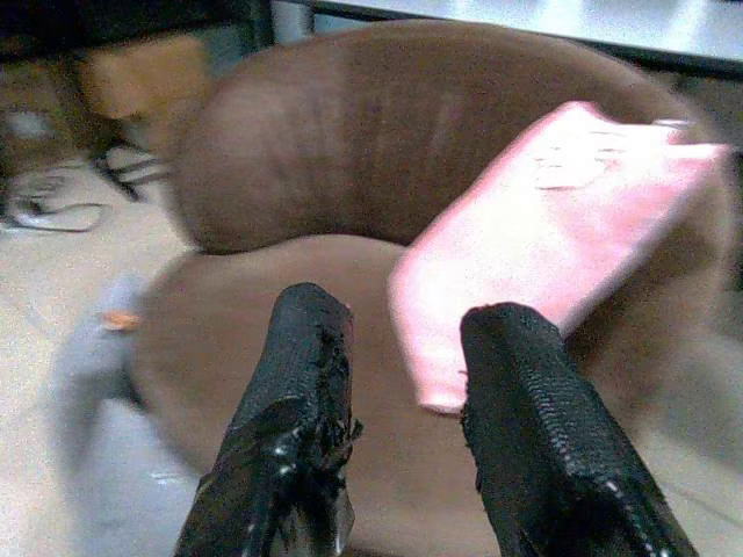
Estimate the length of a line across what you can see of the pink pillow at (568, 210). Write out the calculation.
True size ≈ 37.8 cm
Edges: (410, 369), (654, 125)
Apparent size = √((654 - 410)² + (369 - 125)²) = 345 px
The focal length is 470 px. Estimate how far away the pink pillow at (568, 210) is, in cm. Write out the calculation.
Distance = focal length × true size / apparent size = 470 × 37.8 / 345 = 51.5 cm
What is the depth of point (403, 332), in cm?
61.9
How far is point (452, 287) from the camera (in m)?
0.549
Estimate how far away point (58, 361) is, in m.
0.709
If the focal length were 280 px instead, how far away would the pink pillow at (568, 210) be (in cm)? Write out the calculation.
Distance = focal length × true size / apparent size = 280 × 37.8 / 345 = 30.7 cm
